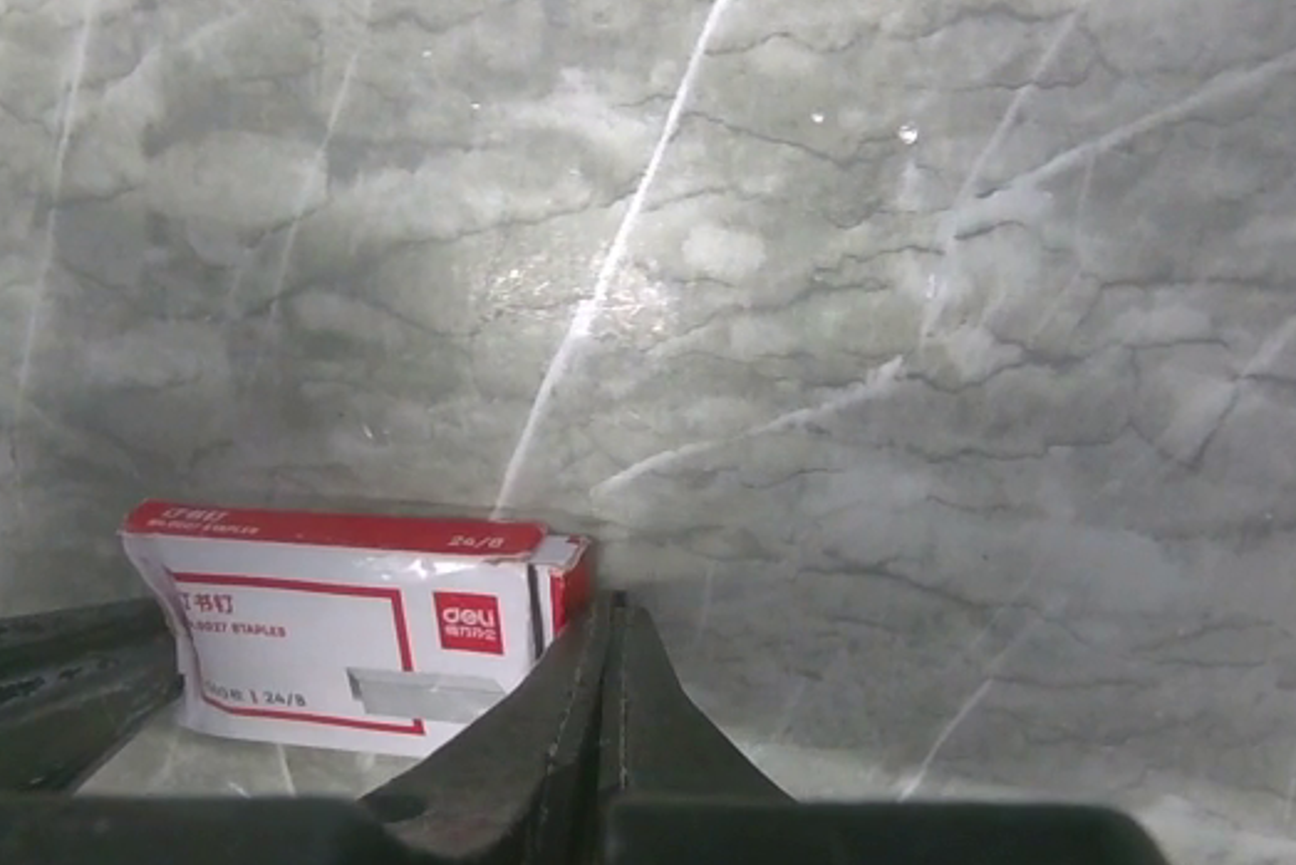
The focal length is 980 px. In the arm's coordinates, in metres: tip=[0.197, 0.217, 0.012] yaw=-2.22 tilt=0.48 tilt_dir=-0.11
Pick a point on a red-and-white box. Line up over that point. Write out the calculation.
Red-and-white box: at (335, 630)
Spot straight below the gripper: (615, 618)
Gap right in the image ≈ -0.042 m
Gap up in the image ≈ -0.001 m
Image right, in the arm's axes = (cos(yaw), sin(yaw)) = (cos(-2.22), sin(-2.22)) = (-0.605, -0.797)
Image up, in the arm's axes = (-sin(yaw), cos(yaw)) = (0.797, -0.605)
Move = gap right × image right + gap up × image up = -0.042 × (-0.605, -0.797) + (-0.001) × (0.797, -0.605) = (0.025, 0.034) m
Target = tip + move = (0.197, 0.217) + (0.025, 0.034) = (0.222, 0.251) m
Length of the move = √(0.025² + 0.034²) = 0.042 m
Already lined up (within 0.02 m)? 0.042 ≥ 0.02, so no
